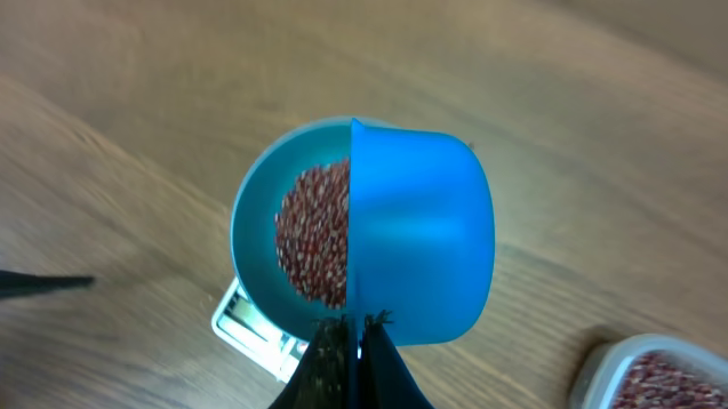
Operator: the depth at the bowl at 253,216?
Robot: about 29 centimeters
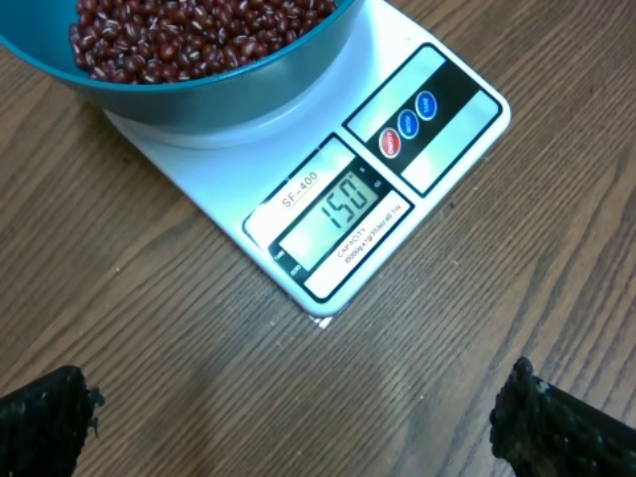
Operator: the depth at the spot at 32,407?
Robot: about 7 centimeters
